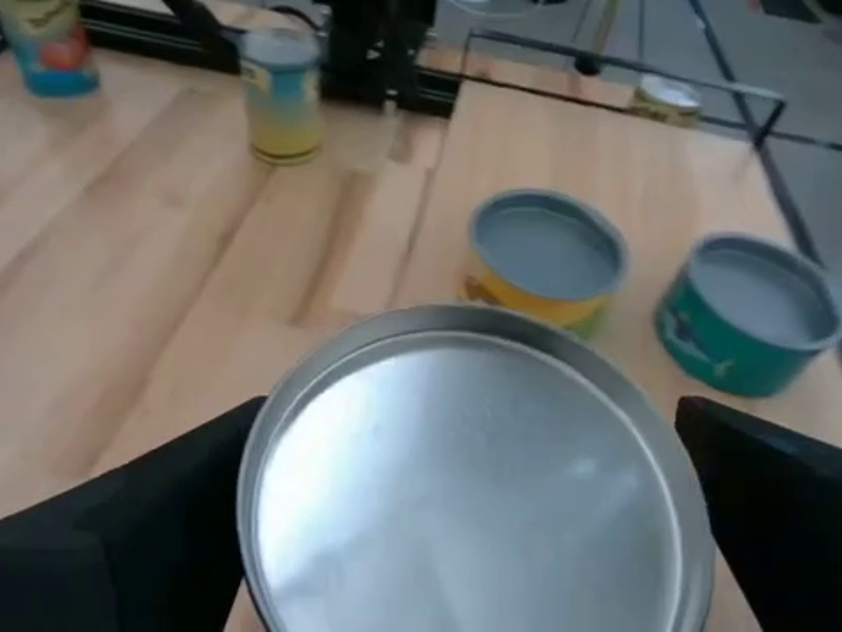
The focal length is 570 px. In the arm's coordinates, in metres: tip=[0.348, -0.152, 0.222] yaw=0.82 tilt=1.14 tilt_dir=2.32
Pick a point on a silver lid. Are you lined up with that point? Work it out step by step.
Silver lid: at (469, 492)
Where the gripper would land, going straight down: (489, 416)
Offset right in the picture ≈ -0.005 m
Offset up in the picture ≈ -0.017 m
Picture right, in the arm's axes = (cos(yaw), sin(yaw)) = (cos(0.82), sin(0.82)) = (0.682, 0.731)
Picture up, in the arm's axes = (-sin(yaw), cos(yaw)) = (-0.731, 0.682)
Move = offset right · picture right + offset up · picture up = -0.005 · (0.682, 0.731) + (-0.017) · (-0.731, 0.682) = (0.009, -0.015) m
Target = tip + move = (0.348, -0.152) + (0.009, -0.015) = (0.357, -0.167) m
Length of the move = √(0.009² + (-0.015)²) = 0.017 m
Lined up (within 0.02 m)? 0.017 < 0.02, so yes
